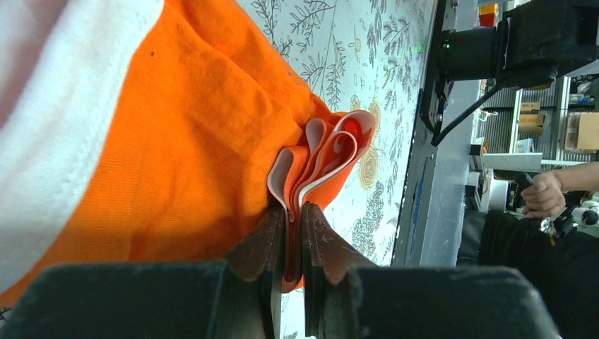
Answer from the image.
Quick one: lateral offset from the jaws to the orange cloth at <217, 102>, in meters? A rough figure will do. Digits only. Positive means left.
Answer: 0.03
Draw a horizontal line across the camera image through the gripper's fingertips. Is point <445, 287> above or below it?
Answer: below
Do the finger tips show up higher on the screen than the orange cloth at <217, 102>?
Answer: no
